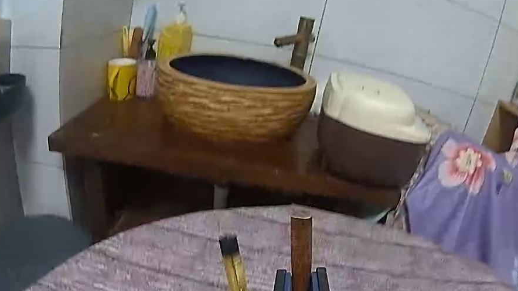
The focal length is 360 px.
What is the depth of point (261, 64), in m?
0.954
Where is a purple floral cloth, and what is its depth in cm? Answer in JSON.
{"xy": [513, 211], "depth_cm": 78.9}
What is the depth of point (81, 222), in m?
0.857
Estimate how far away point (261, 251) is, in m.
0.484
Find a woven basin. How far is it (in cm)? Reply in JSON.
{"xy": [224, 97], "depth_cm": 66.6}
